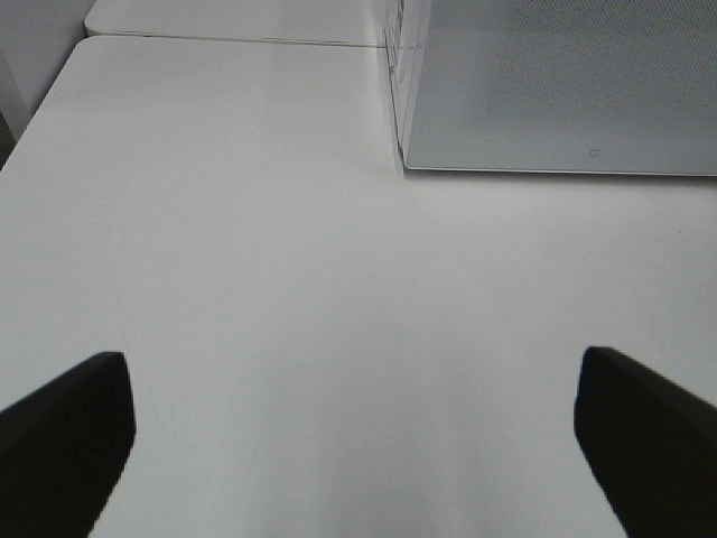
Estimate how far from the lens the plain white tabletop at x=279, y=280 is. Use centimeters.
42.3 centimeters

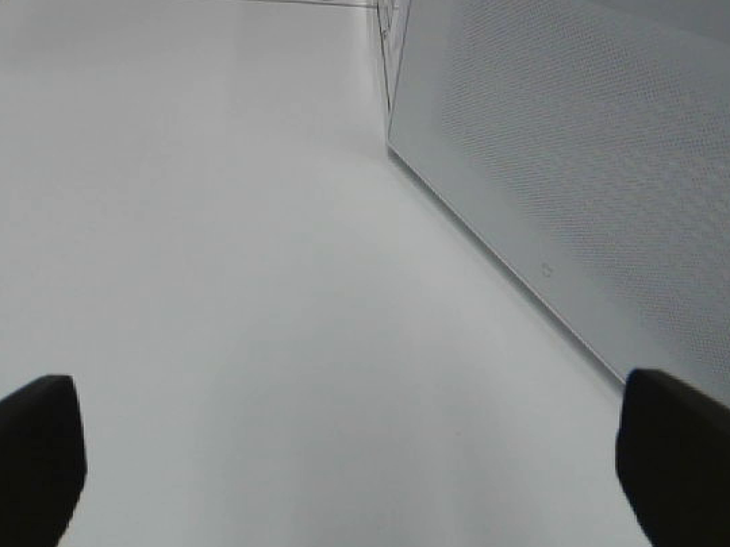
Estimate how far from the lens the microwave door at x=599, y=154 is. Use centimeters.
35.0 centimeters

